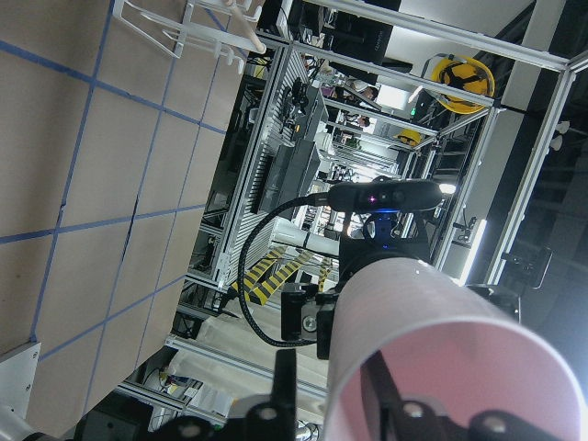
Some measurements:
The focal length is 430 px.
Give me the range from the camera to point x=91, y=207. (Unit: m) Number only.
0.746
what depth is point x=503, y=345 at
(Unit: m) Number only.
0.151
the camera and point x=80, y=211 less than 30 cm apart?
No
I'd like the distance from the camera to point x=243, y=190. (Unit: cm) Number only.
196.0
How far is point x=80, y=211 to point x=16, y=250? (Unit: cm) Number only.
13.9
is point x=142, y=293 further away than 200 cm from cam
No
